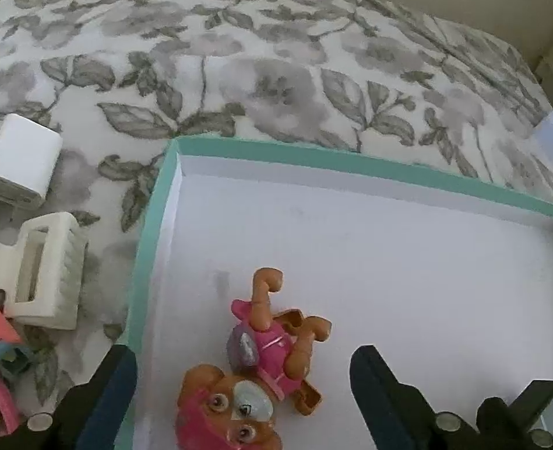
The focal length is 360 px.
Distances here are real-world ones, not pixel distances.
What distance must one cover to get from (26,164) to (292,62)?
0.601ft

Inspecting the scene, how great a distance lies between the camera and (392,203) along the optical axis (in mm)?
203

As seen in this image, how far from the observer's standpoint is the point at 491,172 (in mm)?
240

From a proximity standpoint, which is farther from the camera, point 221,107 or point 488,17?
point 488,17

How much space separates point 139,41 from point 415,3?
0.35 metres

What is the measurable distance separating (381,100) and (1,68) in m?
0.31

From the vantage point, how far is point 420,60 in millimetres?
289

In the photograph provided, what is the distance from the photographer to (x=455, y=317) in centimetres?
17.9

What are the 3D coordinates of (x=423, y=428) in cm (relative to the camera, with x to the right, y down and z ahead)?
(3.7, 4.7, 7.0)

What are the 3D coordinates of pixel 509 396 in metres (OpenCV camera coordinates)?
(0.143, 0.096, 0.163)

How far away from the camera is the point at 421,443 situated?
0.07 meters

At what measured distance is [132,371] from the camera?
96mm

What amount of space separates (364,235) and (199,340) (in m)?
0.10

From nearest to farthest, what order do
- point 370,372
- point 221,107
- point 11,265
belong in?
point 370,372 → point 11,265 → point 221,107

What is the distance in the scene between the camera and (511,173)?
0.806 ft

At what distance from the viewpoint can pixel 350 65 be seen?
0.867 feet

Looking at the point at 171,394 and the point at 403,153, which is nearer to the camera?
the point at 171,394

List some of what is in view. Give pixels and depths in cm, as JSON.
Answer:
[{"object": "white hair clip", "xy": [39, 270], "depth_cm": 13.0}, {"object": "white charger block", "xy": [22, 165], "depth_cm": 15.3}, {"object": "bed", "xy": [183, 49], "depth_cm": 24.5}, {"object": "tray", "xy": [418, 278], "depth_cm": 18.6}, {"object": "toy dog", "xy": [245, 393], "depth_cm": 11.6}]
